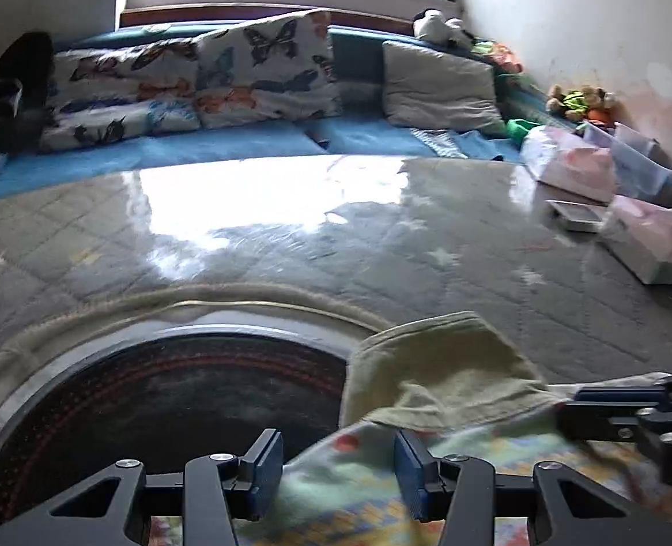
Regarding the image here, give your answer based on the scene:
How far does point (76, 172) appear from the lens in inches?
42.68

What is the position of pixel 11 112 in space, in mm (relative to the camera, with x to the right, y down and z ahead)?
(-952, -523, 934)

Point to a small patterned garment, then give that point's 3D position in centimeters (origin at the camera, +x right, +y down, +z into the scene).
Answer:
(353,507), at (0.6, 7.9, 12.9)

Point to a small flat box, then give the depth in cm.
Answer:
(576,213), 41.3 cm

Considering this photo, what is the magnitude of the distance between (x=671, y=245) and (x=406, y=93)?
173.1 centimetres

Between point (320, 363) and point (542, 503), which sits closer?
point (542, 503)

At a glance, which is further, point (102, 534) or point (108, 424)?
point (108, 424)

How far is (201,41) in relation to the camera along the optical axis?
4.750 ft

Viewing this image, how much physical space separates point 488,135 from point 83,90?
5.620ft

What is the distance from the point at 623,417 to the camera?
15.2 centimetres

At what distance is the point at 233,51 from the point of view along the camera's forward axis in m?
1.507

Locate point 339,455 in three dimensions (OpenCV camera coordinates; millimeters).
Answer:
(1, 65, 142)

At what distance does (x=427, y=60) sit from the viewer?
1.811 metres

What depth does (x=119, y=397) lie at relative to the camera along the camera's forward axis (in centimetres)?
18.0

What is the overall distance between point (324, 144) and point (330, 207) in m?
1.158

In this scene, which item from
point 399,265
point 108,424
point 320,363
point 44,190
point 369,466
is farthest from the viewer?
point 44,190

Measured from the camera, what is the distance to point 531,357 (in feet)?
0.777

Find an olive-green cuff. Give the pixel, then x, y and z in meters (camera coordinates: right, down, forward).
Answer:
(434,369), at (0.048, 0.046, 0.202)

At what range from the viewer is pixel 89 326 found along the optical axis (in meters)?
0.213

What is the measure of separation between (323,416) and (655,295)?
0.352 m
